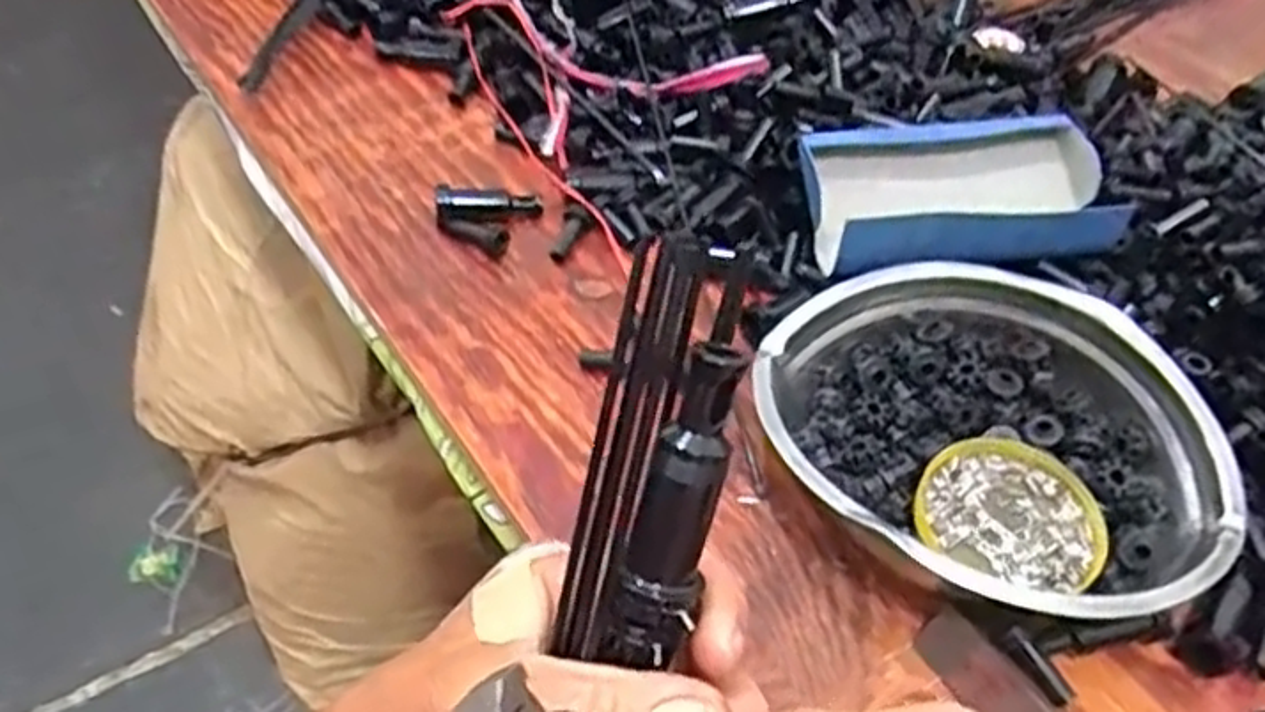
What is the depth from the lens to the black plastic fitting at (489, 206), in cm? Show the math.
Opposite edges: (435, 202), (543, 208)
Physical size across the line of sight ≈ 6.7 cm
Size in the image = √((543 − 435)² + (208 − 202)²) = 108 px
Focal length ≈ 1040 px
Depth = focal length × physical size / size in the image = 1040 × 6.7 / 108 = 64.5 cm
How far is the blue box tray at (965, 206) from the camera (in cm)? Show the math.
Opposite edges: (814, 236), (1135, 206)
Physical size across the line of sight ≈ 18.1 cm
Size in the image = √((1135 − 814)² + (236 − 206)²) = 322 px
Depth = focal length × physical size / size in the image = 1040 × 18.1 / 322 = 58.5 cm
